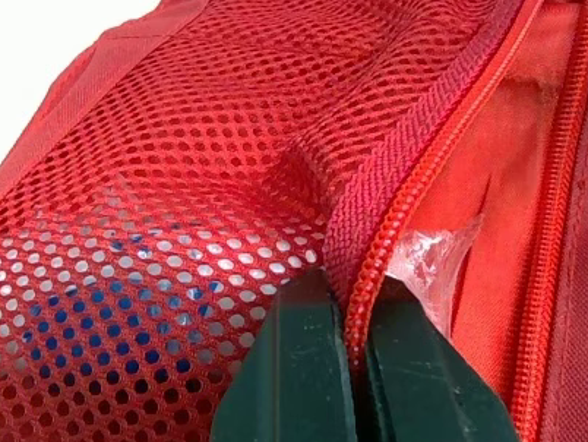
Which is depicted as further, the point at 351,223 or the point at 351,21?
the point at 351,21

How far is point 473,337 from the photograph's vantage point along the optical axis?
11.9cm

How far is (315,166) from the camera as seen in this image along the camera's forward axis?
0.354 feet

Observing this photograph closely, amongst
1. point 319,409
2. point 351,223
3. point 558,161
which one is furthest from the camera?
point 558,161

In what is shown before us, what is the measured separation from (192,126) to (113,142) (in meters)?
0.02

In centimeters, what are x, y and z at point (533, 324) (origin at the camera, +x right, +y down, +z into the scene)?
(4.8, 2.1, 11.6)

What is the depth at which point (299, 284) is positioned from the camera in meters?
0.09

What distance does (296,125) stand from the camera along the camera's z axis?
123 millimetres

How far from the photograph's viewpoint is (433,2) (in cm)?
14.0

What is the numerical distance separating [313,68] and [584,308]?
0.262ft

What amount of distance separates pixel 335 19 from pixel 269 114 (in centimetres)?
3.8

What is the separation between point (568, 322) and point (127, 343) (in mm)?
88

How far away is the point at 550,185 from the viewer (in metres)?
0.14

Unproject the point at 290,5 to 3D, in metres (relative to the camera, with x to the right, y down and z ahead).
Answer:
(-0.001, -0.058, 0.156)

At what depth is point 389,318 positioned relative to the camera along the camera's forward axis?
0.07 m

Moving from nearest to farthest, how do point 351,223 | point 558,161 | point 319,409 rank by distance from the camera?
point 319,409, point 351,223, point 558,161

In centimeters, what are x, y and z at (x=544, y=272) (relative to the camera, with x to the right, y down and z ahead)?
(5.3, 1.1, 12.3)

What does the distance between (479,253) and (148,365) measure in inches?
2.94

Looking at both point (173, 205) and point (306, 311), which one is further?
point (173, 205)

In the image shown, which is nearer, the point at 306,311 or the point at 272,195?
the point at 306,311

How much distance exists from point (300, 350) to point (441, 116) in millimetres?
52

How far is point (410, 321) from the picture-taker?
0.07 meters

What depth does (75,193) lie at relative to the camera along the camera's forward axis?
0.12 metres
